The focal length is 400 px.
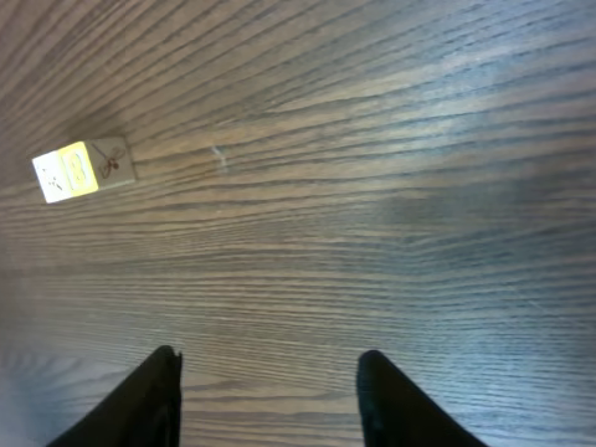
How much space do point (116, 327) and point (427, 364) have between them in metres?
0.238

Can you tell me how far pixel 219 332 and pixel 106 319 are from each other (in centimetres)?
11.8

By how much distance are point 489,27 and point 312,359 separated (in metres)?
0.183

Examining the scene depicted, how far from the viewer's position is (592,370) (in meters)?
0.169

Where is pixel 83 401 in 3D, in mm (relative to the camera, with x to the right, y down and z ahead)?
(-204, 170, 373)

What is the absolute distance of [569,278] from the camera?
164mm

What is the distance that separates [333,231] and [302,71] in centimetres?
7.9

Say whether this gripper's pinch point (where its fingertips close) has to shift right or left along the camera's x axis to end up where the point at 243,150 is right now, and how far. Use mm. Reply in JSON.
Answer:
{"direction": "left", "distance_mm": 25}

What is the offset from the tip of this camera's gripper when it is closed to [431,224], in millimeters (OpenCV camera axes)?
(64, -34, 87)

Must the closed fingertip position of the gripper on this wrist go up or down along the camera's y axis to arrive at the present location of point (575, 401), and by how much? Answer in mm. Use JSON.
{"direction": "down", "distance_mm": 41}

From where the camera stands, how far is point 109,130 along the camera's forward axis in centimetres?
25.7

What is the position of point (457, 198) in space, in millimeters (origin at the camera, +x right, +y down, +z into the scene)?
(68, -11, 174)

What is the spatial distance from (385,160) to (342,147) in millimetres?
21

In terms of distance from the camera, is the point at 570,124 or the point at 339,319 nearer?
the point at 570,124

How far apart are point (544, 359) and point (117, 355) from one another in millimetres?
299

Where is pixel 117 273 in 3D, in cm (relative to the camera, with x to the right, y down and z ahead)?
(-13.5, 3.8, 29.5)

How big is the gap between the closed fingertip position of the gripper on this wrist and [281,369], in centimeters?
16.2

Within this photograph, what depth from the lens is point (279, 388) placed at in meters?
0.252

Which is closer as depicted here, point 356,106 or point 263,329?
point 356,106

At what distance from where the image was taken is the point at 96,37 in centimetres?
24.1

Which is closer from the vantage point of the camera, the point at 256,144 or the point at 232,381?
the point at 256,144

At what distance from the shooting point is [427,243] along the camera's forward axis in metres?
0.185

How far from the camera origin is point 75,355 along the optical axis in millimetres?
357

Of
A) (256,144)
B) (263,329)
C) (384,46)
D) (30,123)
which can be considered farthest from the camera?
(30,123)

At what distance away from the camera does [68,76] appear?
0.261 m

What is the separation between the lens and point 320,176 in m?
0.199

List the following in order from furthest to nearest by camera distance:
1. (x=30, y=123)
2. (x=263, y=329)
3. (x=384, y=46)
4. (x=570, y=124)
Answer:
(x=30, y=123) > (x=263, y=329) > (x=384, y=46) > (x=570, y=124)
